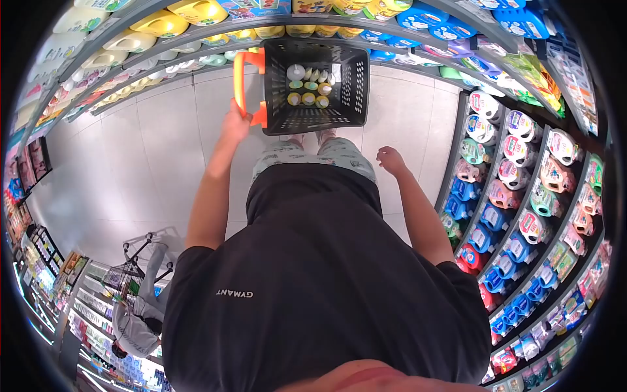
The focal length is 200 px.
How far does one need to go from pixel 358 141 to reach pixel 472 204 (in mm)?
1266

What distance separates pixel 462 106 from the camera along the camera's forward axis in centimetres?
124.7

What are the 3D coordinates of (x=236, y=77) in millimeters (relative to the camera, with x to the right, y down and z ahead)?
(-192, -302, 431)

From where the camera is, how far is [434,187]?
5.609 ft

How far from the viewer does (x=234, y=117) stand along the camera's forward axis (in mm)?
436

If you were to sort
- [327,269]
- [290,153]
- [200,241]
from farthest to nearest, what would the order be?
[290,153] > [200,241] > [327,269]

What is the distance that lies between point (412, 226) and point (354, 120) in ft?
2.069

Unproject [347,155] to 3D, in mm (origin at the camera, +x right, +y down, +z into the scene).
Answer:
(125, -132, 669)

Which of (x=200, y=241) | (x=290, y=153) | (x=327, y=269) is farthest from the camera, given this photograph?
(x=290, y=153)

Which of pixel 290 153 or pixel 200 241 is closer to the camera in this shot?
pixel 200 241

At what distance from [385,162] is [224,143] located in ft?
1.524

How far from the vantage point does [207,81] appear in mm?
1128

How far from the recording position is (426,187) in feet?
5.543

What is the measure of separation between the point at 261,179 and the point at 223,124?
0.188 meters

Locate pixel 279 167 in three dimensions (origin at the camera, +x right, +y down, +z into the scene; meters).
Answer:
(-0.090, -0.076, 0.562)

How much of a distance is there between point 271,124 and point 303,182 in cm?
40.9

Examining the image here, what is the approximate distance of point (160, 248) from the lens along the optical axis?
1.723m

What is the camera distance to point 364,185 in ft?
1.816

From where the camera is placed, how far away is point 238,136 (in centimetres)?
43.3

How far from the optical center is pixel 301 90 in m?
1.127

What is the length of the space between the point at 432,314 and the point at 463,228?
77.29 inches
